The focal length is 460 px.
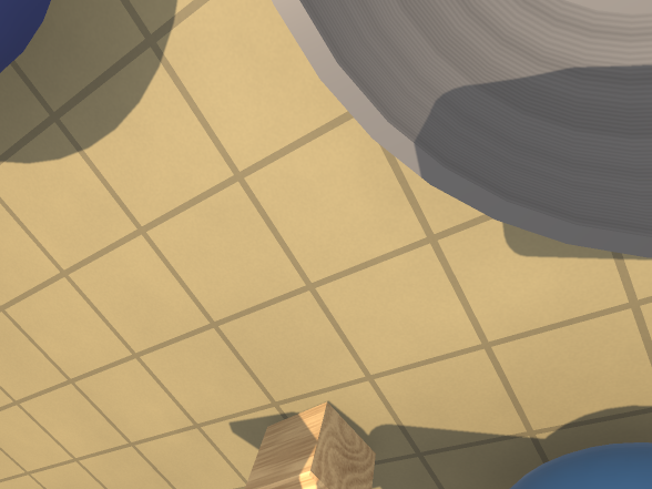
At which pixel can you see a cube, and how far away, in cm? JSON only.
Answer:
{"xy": [313, 476], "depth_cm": 11.8}

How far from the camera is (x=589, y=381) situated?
0.387ft

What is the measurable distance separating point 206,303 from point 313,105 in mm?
63

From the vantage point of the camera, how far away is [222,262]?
0.122 m

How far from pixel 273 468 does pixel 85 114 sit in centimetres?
10.5

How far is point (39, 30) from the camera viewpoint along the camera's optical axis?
102mm

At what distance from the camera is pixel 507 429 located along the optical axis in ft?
0.428

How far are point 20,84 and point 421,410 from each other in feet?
0.440

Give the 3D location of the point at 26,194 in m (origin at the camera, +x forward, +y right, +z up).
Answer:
(0.124, -0.081, 0.013)

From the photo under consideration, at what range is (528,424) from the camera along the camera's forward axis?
0.128 meters

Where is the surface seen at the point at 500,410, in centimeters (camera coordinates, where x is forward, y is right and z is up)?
(12.8, 4.8, -4.6)

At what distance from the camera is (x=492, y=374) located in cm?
12.2

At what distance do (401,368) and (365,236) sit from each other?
0.136 ft

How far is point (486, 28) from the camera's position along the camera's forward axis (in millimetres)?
77

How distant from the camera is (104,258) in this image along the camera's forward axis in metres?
0.129
